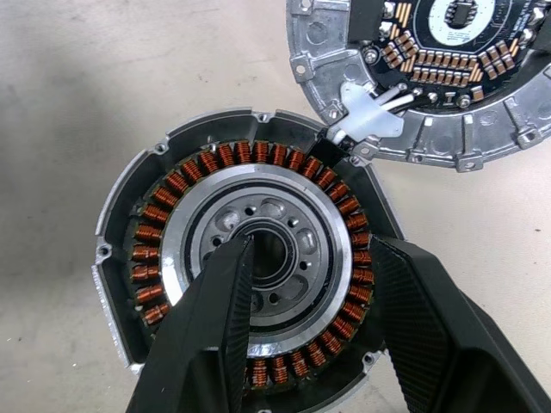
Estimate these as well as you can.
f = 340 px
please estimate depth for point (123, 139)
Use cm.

13.1 cm

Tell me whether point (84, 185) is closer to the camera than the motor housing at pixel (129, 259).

no

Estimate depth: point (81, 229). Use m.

0.121 m

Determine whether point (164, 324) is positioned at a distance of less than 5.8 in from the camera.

yes

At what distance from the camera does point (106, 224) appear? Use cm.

9.5 cm

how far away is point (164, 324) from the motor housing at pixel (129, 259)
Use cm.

4.5 cm

